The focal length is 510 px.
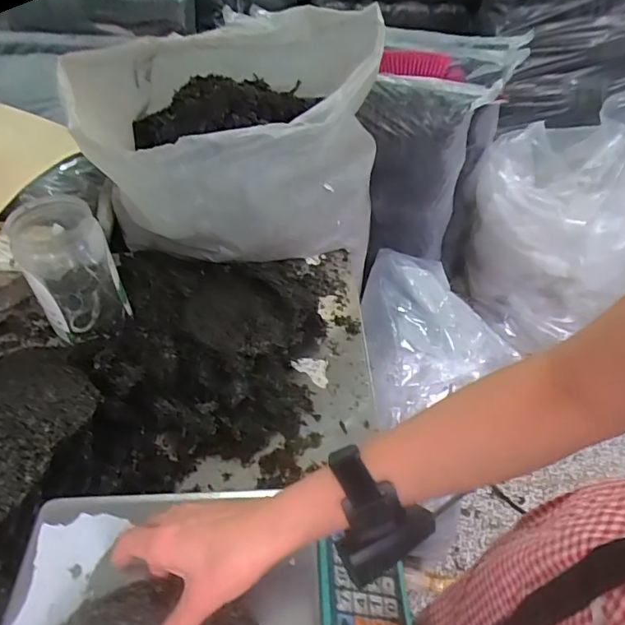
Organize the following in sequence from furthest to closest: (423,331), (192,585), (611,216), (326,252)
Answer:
1. (611,216)
2. (423,331)
3. (326,252)
4. (192,585)

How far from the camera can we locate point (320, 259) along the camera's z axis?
3.134 feet

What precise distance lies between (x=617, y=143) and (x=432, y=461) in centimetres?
138.3

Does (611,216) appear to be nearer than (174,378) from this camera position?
No

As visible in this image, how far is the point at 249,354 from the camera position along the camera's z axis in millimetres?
734

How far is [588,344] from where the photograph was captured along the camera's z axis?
295mm

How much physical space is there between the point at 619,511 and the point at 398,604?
199mm

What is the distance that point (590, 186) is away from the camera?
1389 millimetres

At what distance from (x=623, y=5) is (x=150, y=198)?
2.26m

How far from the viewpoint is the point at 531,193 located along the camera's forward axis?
1.42 meters

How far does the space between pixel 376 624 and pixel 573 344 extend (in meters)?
0.28

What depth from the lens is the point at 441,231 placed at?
4.667ft

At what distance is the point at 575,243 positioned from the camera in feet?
4.54

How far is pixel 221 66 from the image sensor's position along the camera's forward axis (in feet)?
3.94

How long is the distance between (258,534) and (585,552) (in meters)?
0.23

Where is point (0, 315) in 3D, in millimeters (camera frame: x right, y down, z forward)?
(-523, 5, 848)

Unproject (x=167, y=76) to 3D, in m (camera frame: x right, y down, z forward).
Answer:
(-0.314, -0.512, 1.089)

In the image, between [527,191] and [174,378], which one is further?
[527,191]

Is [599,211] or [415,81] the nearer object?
[415,81]

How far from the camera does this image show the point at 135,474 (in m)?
0.64

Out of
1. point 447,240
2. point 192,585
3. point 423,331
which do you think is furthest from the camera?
point 447,240

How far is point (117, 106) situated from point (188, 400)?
0.73 meters

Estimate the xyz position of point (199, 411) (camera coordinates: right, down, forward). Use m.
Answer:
(-0.152, 0.133, 0.683)
